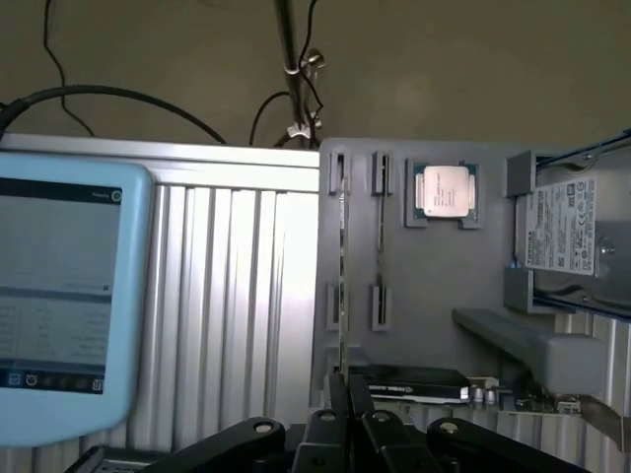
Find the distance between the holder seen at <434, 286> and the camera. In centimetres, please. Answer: 33.4 centimetres
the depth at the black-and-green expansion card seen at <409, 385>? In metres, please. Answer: 0.259 metres
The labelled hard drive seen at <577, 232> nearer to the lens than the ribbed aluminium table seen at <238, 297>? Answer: Yes
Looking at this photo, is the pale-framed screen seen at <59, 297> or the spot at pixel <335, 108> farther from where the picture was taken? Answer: The spot at pixel <335, 108>
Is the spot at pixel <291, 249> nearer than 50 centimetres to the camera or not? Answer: Yes
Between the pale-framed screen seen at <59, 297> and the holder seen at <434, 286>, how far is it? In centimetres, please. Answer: 30.8 centimetres
